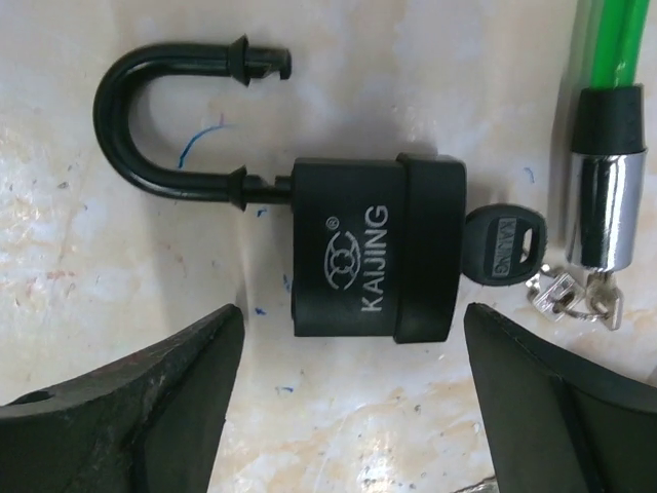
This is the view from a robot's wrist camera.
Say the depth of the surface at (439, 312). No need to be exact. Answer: Its depth is about 5 in.
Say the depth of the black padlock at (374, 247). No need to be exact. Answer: Its depth is about 5 in.
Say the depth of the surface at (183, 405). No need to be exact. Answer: Its depth is about 4 in.
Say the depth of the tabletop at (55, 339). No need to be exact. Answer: Its depth is about 6 in.
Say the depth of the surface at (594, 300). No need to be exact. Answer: Its depth is about 6 in.
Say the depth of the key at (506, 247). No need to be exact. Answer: Its depth is about 5 in.
